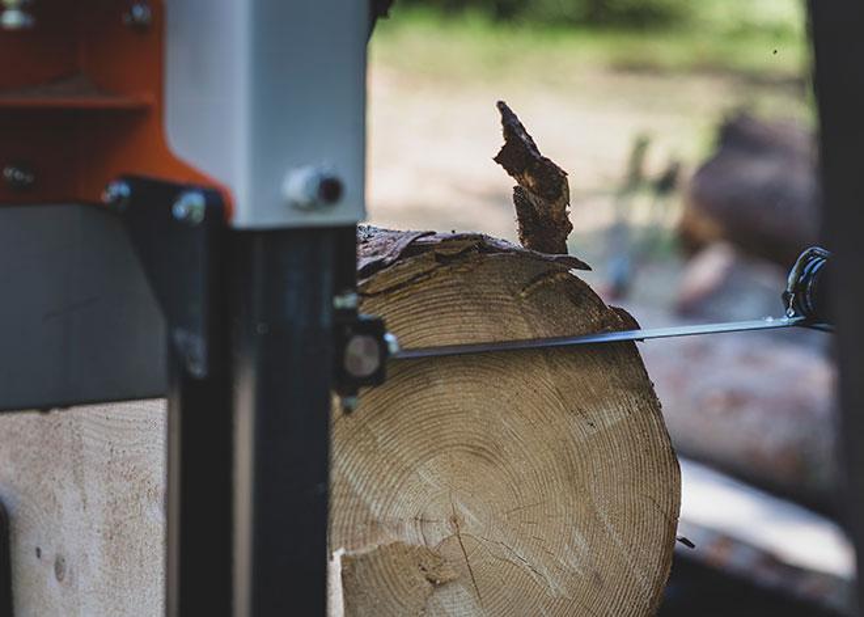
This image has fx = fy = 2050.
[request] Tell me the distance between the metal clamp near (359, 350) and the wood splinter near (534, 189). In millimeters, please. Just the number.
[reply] 535
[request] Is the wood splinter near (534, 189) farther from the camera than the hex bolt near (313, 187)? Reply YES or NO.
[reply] YES.
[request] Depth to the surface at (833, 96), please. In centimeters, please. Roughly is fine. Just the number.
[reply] 142
